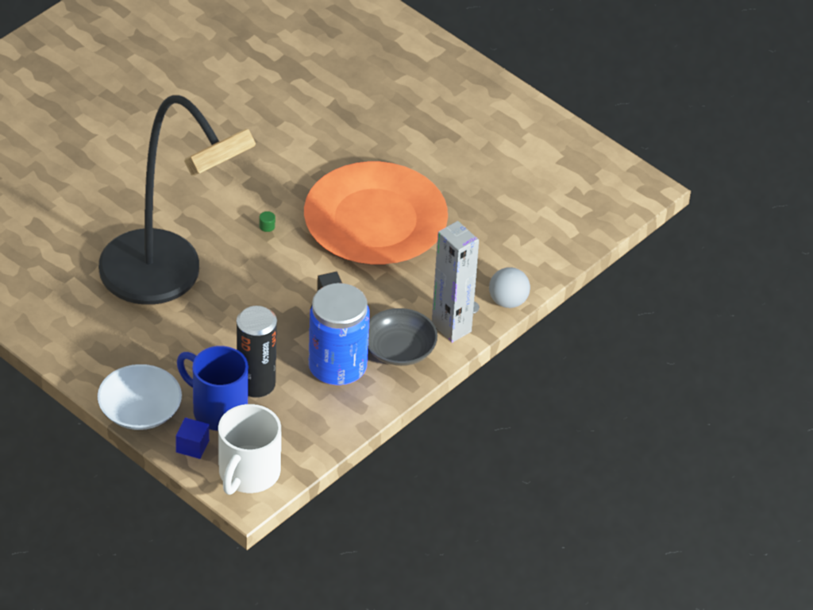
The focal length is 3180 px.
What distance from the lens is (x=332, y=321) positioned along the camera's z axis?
4237mm

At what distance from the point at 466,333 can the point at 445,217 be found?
21.4 centimetres

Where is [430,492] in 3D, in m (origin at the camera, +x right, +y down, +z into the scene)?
(0.039, 0.301, 5.136)

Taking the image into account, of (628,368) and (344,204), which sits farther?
(628,368)

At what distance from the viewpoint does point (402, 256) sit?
4479mm

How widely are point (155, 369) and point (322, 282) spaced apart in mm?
263

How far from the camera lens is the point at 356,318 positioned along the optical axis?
4242 millimetres

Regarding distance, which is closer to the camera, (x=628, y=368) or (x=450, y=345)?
(x=450, y=345)

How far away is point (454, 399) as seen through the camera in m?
5.273

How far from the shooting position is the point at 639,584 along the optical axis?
16.482 ft

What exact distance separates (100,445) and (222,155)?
3.917 feet

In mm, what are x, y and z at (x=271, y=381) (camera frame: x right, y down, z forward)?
(-181, 103, 4295)

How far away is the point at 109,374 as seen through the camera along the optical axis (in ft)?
14.056

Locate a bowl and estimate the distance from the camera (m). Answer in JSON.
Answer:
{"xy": [140, 396], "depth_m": 4.295}

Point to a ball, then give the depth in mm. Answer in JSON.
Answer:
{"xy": [509, 287], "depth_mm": 4399}

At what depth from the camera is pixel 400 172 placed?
180.89 inches

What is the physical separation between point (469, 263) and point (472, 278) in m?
0.036

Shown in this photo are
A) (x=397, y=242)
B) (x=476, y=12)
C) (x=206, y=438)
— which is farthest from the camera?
(x=476, y=12)

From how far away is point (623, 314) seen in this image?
17.778 feet
